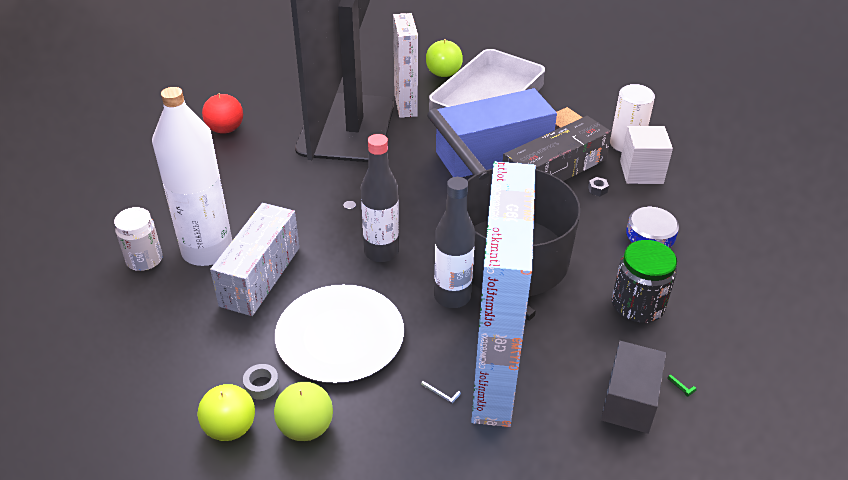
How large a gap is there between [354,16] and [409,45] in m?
0.142

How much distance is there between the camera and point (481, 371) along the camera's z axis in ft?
3.580

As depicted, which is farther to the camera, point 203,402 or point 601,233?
point 601,233

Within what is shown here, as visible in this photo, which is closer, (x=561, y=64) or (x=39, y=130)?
(x=39, y=130)

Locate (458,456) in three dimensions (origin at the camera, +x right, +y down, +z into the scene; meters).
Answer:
(0.047, 0.293, 1.132)

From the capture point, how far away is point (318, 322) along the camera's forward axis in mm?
1301

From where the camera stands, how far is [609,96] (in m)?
1.788

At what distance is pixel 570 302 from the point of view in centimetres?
134.3

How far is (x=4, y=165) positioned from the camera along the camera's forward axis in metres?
1.592

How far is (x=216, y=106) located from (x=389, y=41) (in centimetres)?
50.3

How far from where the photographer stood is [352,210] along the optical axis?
150.5cm

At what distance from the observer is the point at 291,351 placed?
4.094 ft

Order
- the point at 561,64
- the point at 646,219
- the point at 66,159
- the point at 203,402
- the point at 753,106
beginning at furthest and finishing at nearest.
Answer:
the point at 561,64
the point at 753,106
the point at 66,159
the point at 646,219
the point at 203,402

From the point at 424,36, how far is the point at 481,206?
67.5 centimetres

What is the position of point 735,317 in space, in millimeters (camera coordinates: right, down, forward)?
(493, 123, 1323)

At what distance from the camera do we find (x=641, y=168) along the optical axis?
5.064 feet

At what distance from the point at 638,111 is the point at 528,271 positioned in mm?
724
